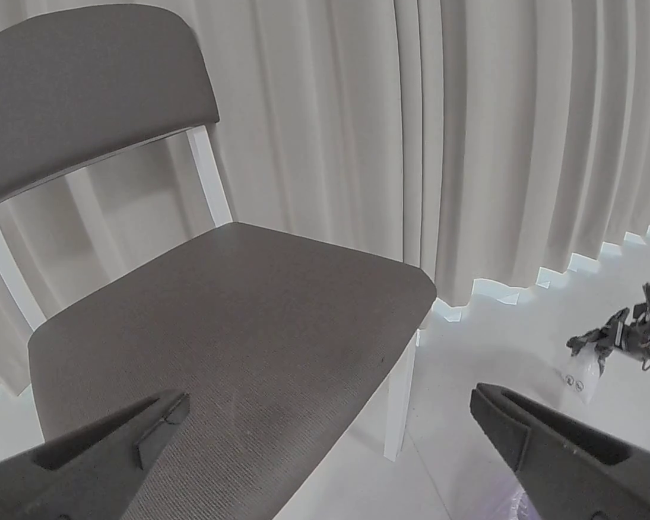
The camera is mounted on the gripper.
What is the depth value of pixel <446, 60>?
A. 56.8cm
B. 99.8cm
A
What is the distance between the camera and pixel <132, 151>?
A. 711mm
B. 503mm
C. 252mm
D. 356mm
B
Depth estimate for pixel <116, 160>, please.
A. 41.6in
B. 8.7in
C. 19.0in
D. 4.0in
C
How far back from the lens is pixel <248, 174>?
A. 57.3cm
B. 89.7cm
A
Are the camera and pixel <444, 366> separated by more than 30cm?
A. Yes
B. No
A
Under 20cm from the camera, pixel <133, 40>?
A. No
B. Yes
A
